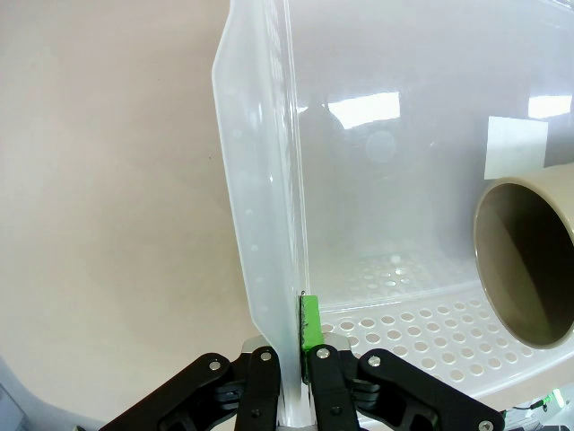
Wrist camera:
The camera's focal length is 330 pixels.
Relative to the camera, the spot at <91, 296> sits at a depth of 24.7 cm.
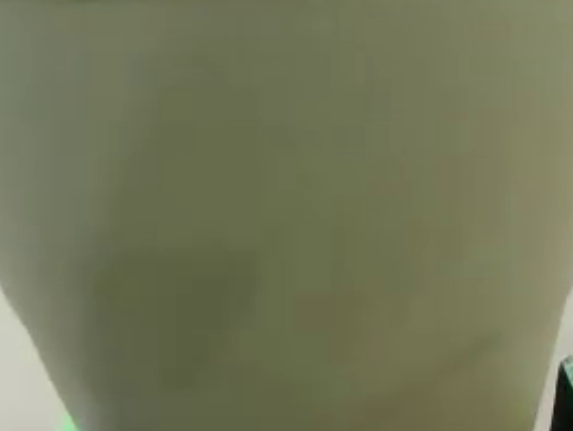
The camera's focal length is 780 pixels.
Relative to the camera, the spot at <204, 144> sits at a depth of 6.0 cm.
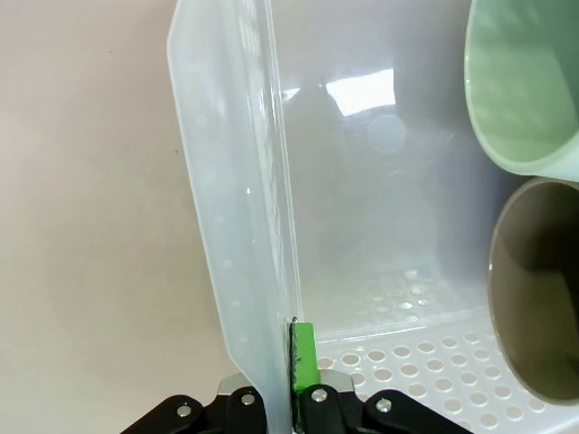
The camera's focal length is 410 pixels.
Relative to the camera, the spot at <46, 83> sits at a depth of 18.2 cm.
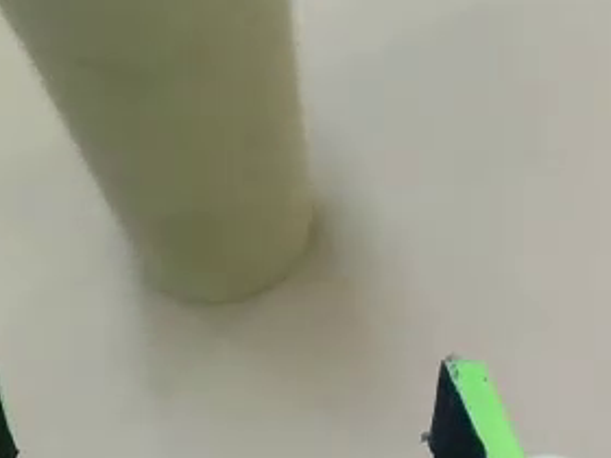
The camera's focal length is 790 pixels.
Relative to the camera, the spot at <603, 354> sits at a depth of 23.6 cm.
